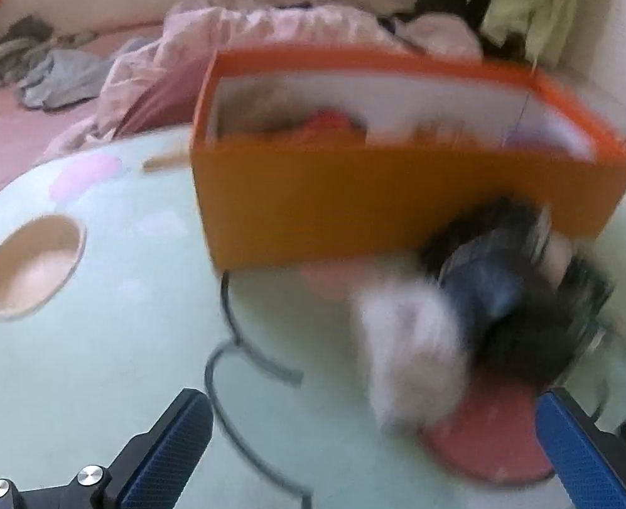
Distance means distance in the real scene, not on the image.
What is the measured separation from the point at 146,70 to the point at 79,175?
36.3 cm

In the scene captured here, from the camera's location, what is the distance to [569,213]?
171mm

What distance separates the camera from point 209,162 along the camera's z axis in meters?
0.134

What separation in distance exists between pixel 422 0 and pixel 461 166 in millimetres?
1271

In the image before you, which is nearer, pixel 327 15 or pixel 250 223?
pixel 250 223

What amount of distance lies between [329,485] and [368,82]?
22.6 cm

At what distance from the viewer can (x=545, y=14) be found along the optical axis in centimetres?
72.0

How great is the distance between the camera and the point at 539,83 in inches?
9.29

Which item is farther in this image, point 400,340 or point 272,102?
point 272,102

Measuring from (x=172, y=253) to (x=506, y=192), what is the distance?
0.158 m

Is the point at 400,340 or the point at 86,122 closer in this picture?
the point at 400,340

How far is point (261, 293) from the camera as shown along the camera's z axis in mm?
167

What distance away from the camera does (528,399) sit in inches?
5.11

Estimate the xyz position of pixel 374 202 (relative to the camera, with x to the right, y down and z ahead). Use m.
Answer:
(0.024, -0.021, 0.154)

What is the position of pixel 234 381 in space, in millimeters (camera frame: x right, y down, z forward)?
(-30, 46, 137)

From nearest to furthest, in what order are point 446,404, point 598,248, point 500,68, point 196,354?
point 446,404 → point 196,354 → point 598,248 → point 500,68

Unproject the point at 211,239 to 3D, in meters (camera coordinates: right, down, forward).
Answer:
(-0.044, -0.007, 0.162)

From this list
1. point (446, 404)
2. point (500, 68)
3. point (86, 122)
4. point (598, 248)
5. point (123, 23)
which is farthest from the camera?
point (123, 23)

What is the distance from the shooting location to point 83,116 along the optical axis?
2.133 feet

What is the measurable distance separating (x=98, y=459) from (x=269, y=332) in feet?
0.281

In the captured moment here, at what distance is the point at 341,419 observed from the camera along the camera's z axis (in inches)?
5.02

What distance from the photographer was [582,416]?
0.242 ft

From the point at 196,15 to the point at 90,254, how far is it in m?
0.534
